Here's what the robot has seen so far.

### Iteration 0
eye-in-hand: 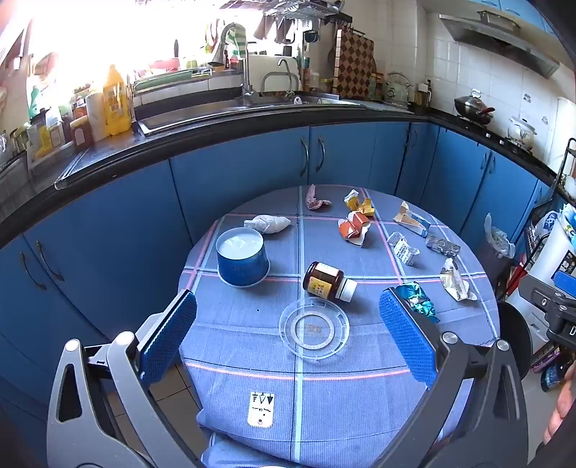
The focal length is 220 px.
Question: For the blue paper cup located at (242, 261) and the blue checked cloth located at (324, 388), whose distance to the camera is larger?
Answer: blue paper cup

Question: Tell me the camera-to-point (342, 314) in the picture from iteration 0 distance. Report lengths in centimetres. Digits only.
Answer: 28.3


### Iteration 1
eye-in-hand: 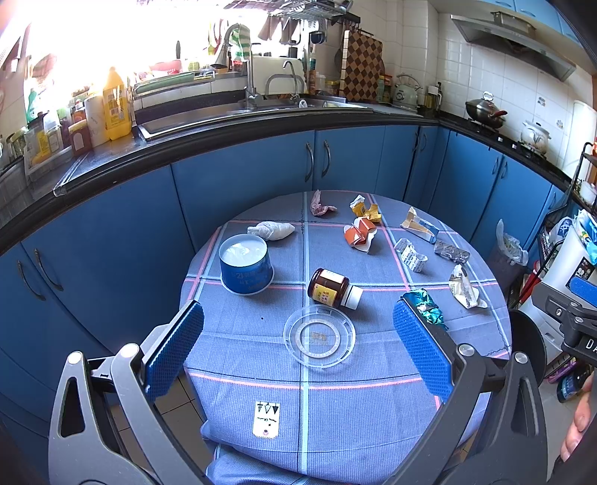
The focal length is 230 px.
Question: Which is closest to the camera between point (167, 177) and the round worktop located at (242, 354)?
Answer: round worktop located at (242, 354)

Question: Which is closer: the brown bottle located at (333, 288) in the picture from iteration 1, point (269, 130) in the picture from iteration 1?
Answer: brown bottle located at (333, 288) in the picture from iteration 1


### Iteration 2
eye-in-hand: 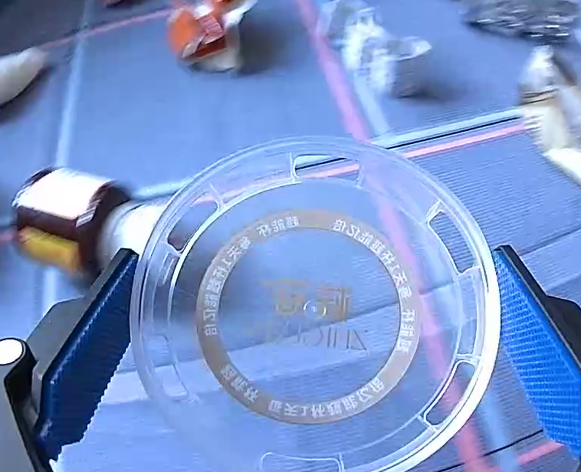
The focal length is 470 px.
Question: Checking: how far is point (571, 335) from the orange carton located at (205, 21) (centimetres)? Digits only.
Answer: 24.5

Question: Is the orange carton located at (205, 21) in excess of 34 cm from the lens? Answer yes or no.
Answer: No


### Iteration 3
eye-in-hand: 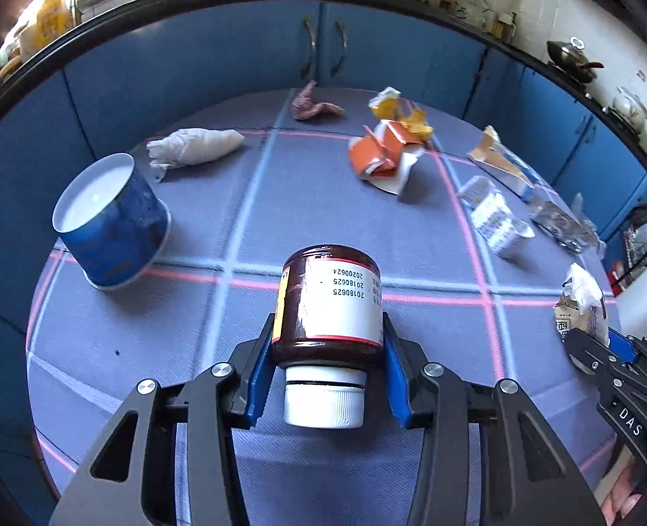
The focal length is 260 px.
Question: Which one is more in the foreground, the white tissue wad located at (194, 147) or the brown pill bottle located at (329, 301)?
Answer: brown pill bottle

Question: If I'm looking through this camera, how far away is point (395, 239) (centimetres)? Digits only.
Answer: 16.6

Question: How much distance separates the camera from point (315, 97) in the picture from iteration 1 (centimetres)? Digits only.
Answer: 98.8

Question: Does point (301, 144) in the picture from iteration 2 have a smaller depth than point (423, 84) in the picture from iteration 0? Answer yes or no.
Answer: Yes

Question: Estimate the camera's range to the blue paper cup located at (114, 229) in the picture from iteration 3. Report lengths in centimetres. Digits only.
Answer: 11.0

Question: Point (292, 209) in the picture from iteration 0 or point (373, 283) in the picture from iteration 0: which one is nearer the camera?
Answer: point (373, 283) in the picture from iteration 0

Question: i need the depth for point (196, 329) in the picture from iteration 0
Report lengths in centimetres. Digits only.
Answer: 25.7

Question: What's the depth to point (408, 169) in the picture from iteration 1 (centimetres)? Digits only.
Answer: 107.8

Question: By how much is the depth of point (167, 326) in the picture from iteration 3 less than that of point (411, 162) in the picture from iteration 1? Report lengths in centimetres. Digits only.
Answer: 94.3

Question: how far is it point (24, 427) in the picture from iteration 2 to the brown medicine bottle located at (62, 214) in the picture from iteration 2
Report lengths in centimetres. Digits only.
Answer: 12.4

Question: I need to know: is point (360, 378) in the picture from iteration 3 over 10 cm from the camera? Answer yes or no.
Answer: No

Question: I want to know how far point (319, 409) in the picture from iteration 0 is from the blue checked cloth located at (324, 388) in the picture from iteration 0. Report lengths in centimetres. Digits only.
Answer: 2.7

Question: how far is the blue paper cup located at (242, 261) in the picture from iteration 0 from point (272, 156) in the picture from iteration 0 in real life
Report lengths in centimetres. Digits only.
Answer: 32.5

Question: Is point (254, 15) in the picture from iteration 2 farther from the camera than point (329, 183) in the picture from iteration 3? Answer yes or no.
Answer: Yes

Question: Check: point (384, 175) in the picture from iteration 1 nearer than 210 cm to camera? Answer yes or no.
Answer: Yes

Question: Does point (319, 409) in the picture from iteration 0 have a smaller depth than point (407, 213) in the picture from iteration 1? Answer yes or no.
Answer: Yes

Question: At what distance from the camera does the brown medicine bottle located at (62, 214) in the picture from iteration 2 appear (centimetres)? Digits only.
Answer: 17.2

